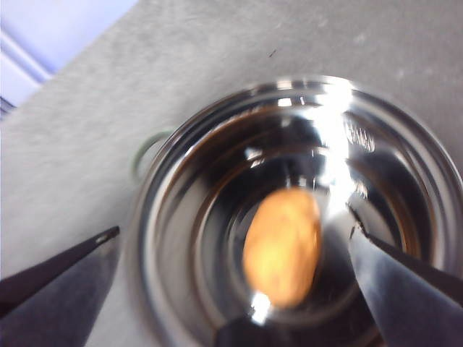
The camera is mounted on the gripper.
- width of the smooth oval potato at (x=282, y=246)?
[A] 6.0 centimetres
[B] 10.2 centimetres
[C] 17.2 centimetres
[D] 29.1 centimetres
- [A] 6.0 centimetres
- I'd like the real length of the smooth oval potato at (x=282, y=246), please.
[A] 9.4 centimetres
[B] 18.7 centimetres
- [A] 9.4 centimetres
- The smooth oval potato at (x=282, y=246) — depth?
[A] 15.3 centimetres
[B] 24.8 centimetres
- [B] 24.8 centimetres
